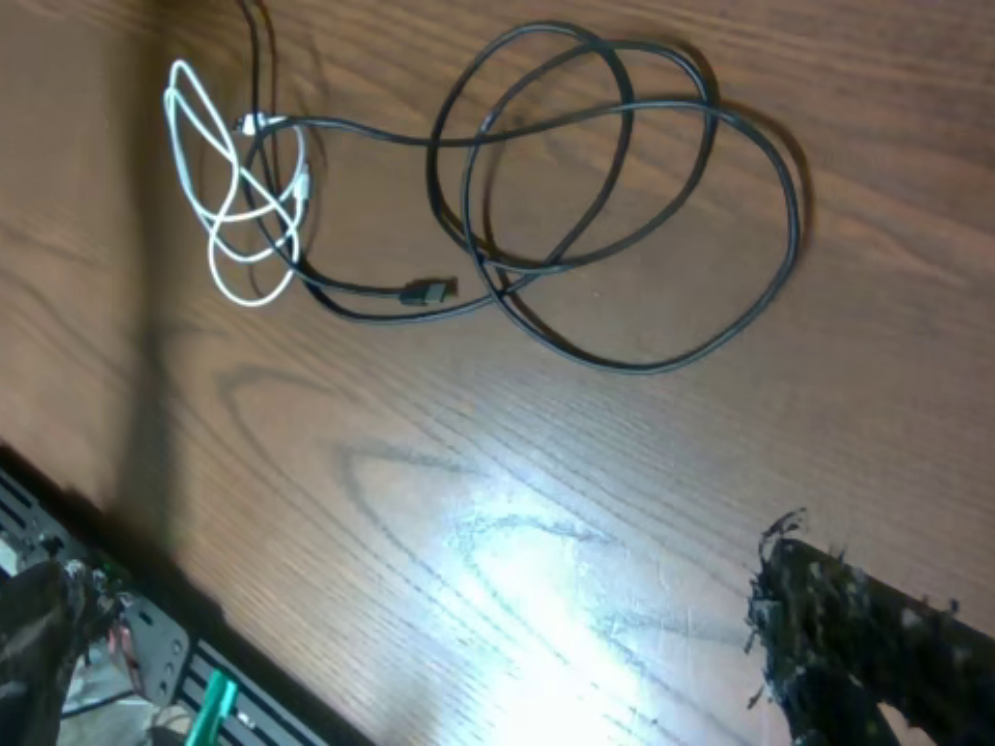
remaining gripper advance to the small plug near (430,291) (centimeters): 32.3
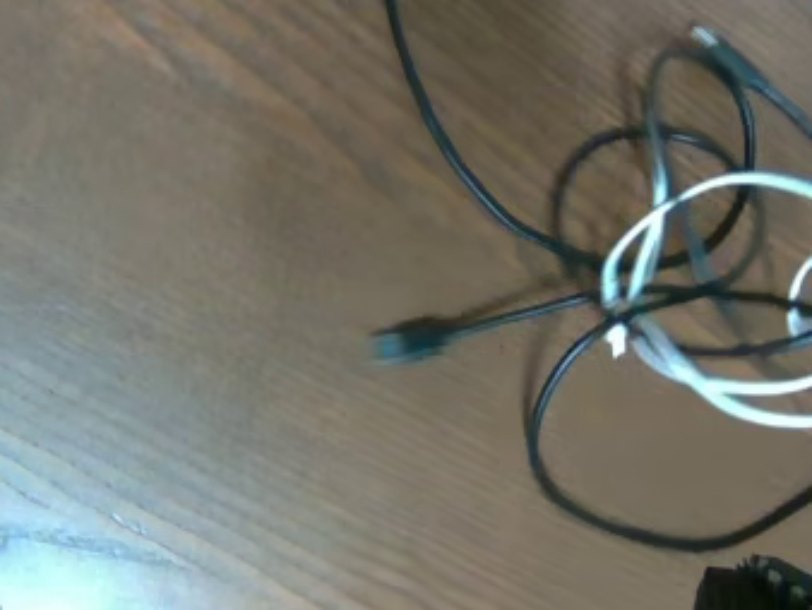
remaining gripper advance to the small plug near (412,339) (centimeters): 24.0
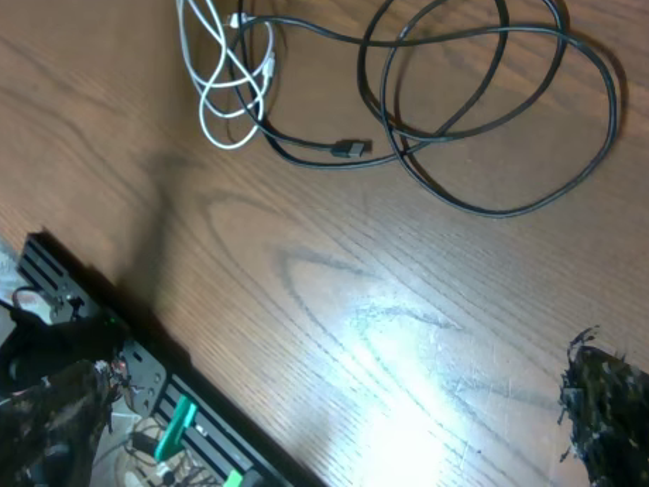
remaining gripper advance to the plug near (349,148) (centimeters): 32.6
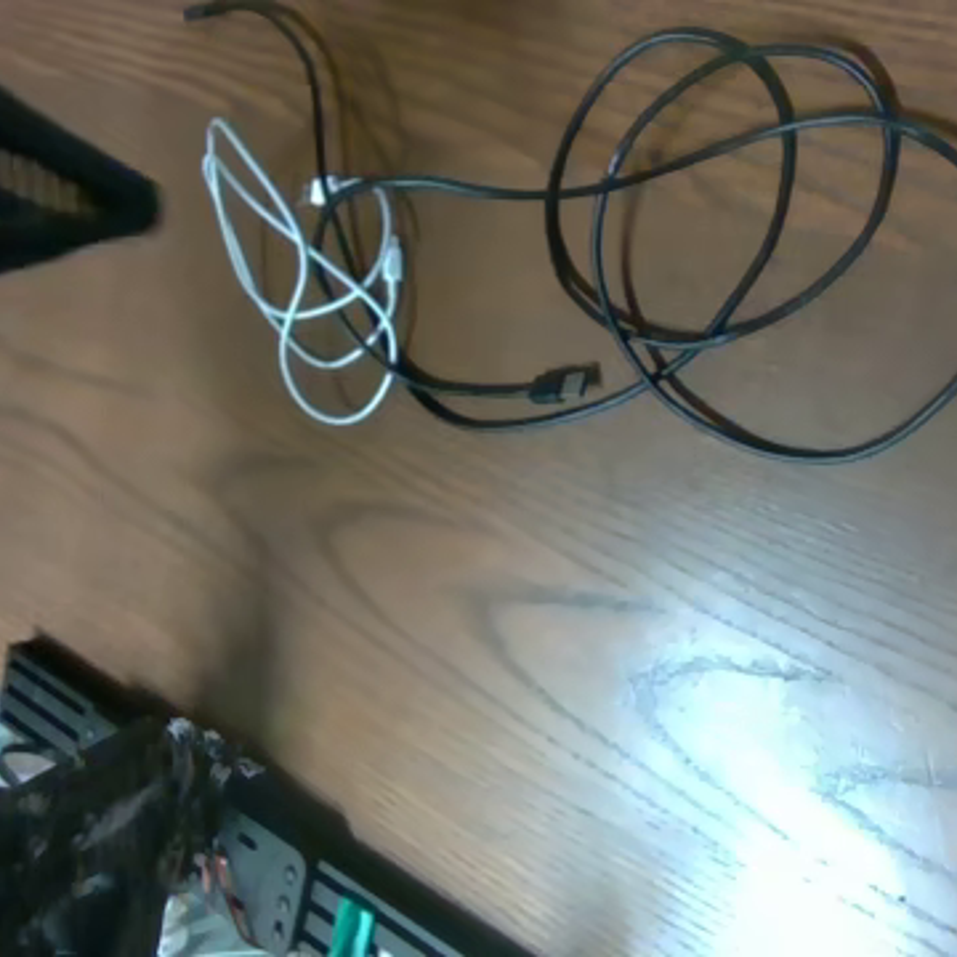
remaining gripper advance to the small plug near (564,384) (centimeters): 32.3
